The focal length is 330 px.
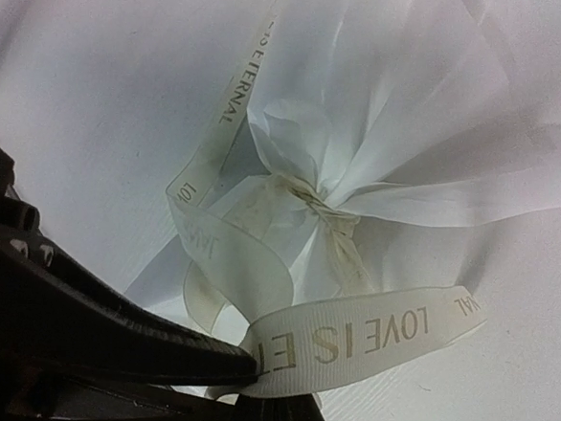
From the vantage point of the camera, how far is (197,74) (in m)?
0.233

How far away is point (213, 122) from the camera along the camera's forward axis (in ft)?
0.759

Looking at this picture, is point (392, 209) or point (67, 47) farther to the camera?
point (67, 47)

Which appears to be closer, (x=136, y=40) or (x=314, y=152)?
(x=314, y=152)

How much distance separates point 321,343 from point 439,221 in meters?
0.091

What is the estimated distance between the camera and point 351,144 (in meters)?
0.145

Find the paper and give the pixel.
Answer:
[435,91]

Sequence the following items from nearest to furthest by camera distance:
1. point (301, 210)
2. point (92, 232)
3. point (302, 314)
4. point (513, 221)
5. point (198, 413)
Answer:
point (198, 413), point (302, 314), point (301, 210), point (513, 221), point (92, 232)

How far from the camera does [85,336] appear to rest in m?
0.053

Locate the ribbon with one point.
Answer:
[376,335]

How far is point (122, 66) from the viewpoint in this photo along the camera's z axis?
0.816ft

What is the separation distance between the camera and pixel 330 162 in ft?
0.494

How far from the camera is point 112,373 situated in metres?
0.054

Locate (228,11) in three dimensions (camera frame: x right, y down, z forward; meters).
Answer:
(-0.041, -0.158, 0.227)

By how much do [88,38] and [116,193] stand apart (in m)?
0.165

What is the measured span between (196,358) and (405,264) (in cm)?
17.1

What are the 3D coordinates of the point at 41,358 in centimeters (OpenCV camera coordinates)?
(-4.3, 2.7, 4.4)

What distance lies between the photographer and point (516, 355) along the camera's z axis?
18.8cm

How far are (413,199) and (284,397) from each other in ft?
0.339
